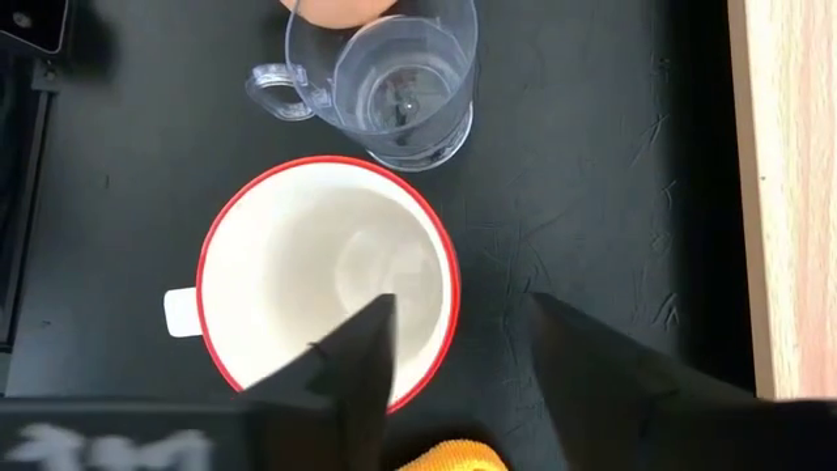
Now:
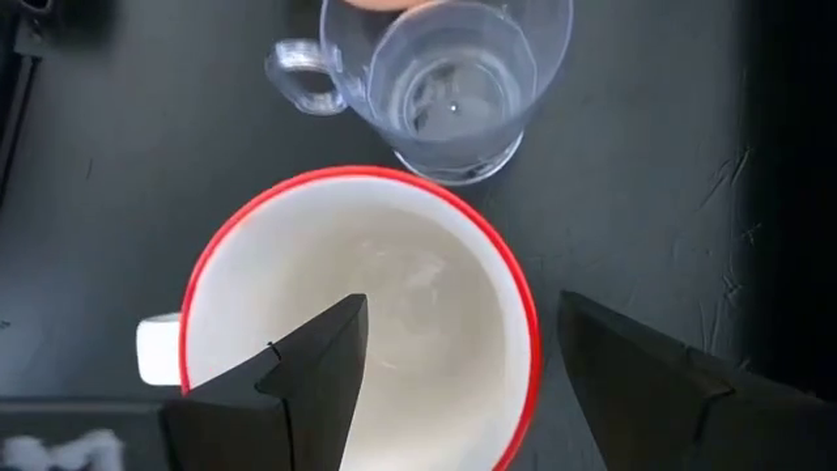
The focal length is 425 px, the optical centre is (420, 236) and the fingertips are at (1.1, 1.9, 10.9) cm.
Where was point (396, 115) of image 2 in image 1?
[362, 116]
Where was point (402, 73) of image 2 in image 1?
[363, 81]
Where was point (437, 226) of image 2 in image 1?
[401, 208]
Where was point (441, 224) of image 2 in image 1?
[403, 206]
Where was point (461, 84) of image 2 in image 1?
[415, 84]
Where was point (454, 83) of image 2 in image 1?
[410, 84]
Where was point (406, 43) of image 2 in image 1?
[363, 55]
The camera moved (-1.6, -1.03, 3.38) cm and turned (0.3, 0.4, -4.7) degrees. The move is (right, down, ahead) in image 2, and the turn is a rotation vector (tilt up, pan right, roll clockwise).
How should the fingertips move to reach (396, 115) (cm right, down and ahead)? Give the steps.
In image 1: (362, 116)
Lens distortion: small
Without the rotation = (362, 116) rotated by (-0.3, -0.4, 4.7) degrees = (369, 114)
Parallax in x = 369 − 396 = -27 px
Pixels from centre = 369 − 420 = -51 px
Depth = (focal length × move right − pixels from centre × move ahead) / parallax = (425 × (-1.6) − (-51) × 3.38) / (-27) = (-680 − (-172.38)) / (-27) = -507.62 / (-27) = 18.8 cm
Right of the camera = (x − centre x) × depth / focal length = (396 − 420) × 18.8 / 425 = -1.1 cm
Down from the camera = (y − centre y) × depth / focal length = (115 − 236) × 18.8 / 425 = -5.4 cm
Offset = (right, down, depth) − fingertips = (-1.1, -5.4, 18.8) − (1.1, 1.9, 10.9) = (-2.2, -7.3, 7.9) cm
If I closed now, would that point be between the fingertips? no
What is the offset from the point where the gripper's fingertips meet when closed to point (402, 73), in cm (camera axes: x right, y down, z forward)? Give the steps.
In image 1: (363, 81)
Lens distortion: small
Without the rotation = (363, 81) rotated by (-0.3, -0.4, 4.7) degrees = (373, 79)
Parallax in x = 373 − 402 = -29 px
Pixels from centre = 373 − 420 = -47 px
Depth = (focal length × move right − pixels from centre × move ahead) / parallax = (425 × (-1.6) − (-47) × 3.38) / (-29) = (-680 − (-158.86)) / (-29) = -521.14 / (-29) = 18.0 cm
Right of the camera = (x − centre x) × depth / focal length = (402 − 420) × 18.0 / 425 = -0.8 cm
Down from the camera = (y − centre y) × depth / focal length = (73 − 236) × 18.0 / 425 = -6.9 cm
Offset = (right, down, depth) − fingertips = (-0.8, -6.9, 18.0) − (1.1, 1.9, 10.9) = (-1.9, -8.8, 7.1) cm
If I closed now, would that point be between the fingertips? no
